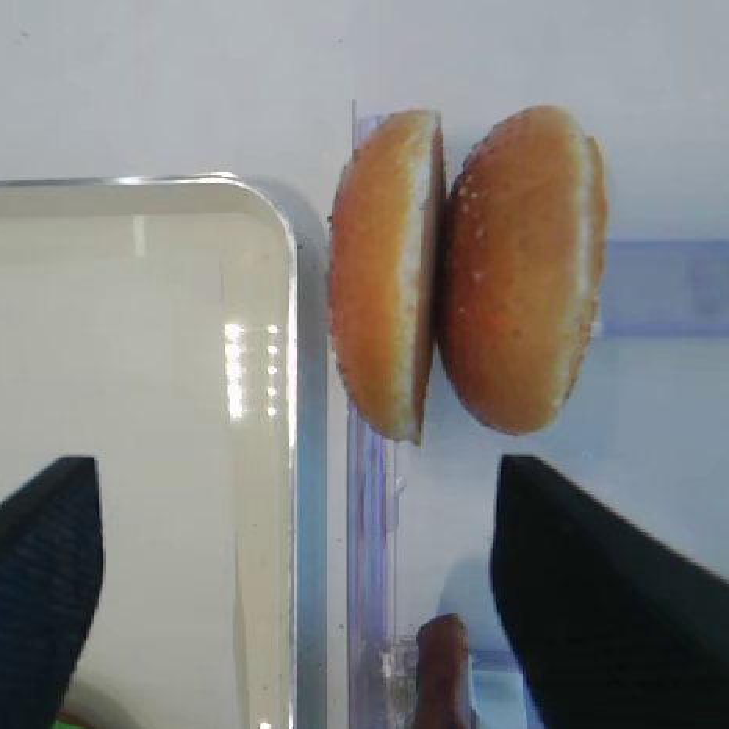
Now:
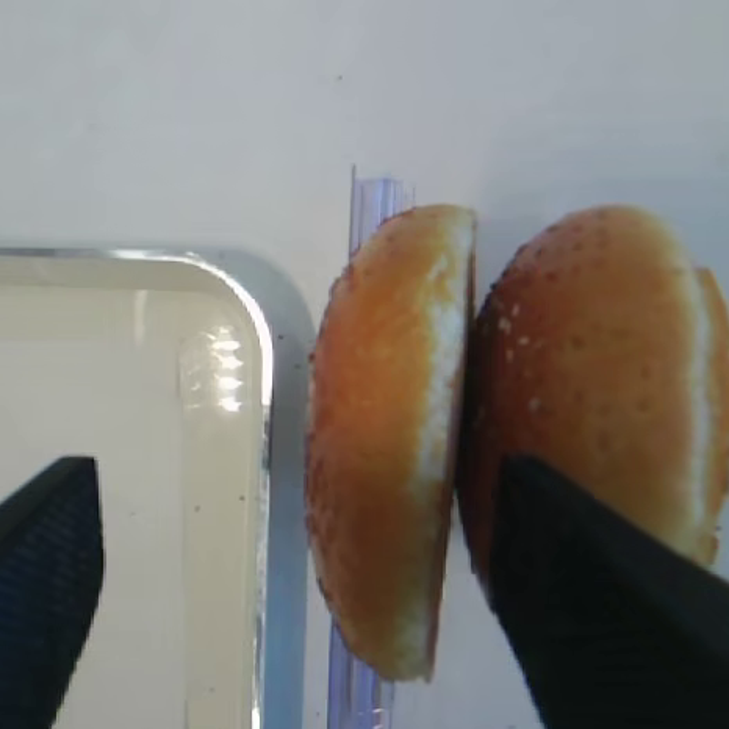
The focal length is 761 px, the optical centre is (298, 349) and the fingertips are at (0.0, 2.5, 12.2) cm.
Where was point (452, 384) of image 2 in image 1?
[424, 209]
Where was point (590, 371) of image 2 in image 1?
[514, 202]
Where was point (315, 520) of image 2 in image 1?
[335, 320]
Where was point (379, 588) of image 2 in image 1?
[378, 348]
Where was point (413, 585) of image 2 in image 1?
[401, 340]
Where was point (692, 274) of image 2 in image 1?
[581, 138]
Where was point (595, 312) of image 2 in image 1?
[517, 165]
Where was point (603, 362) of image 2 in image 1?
[522, 194]
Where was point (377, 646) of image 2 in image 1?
[379, 396]
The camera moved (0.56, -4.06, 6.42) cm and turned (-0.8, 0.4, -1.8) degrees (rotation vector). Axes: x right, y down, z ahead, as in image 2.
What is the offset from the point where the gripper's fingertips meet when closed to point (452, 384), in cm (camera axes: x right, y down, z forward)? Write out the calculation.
Same point in image 1: (424, 209)
Lens distortion: small
Corrected for the turn = (424, 209) rotated by (0.8, -0.4, 1.8) degrees = (423, 202)
Disparity in y = 202 − 384 = -182 px
Pixels from centre = 202 − 349 = -147 px
Depth = (focal length × move down − pixels from centre × move ahead) ÷ disparity = (761 × (-4.06) − (-147) × 6.42) ÷ (-182) = (-3089.66 − (-943.74)) ÷ (-182) = -2145.92 ÷ (-182) = 11.8 cm
Right of the camera = (x − centre x) × depth ÷ focal length = (452 − 298) × 11.8 ÷ 761 = 2.4 cm
Down from the camera = (y − centre y) × depth ÷ focal length = (384 − 349) × 11.8 ÷ 761 = 0.5 cm
Offset = (right, down, depth) − fingertips = (2.4, 0.5, 11.8) − (0.0, 2.5, 12.2) = (2.4, -2.0, -0.4) cm
Between the fingers? no
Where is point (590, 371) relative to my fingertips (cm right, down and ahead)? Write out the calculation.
Same point in image 1: (514, 202)
Lens distortion: small
Corrected for the turn = (514, 202) rotated by (0.8, -0.4, 1.8) degrees = (514, 198)
Disparity in y = 198 − 371 = -173 px
Pixels from centre = 198 − 349 = -151 px
Depth = (focal length × move down − pixels from centre × move ahead) ÷ disparity = (761 × (-4.06) − (-151) × 6.42) ÷ (-173) = (-3089.66 − (-969.42)) ÷ (-173) = -2120.24 ÷ (-173) = 12.3 cm
Right of the camera = (x − centre x) × depth ÷ focal length = (590 − 298) × 12.3 ÷ 761 = 4.7 cm
Down from the camera = (y − centre y) × depth ÷ focal length = (371 − 349) × 12.3 ÷ 761 = 0.4 cm
Offset = (right, down, depth) − fingertips = (4.7, 0.4, 12.3) − (0.0, 2.5, 12.2) = (4.7, -2.1, 0.1) cm
Between the fingers? no
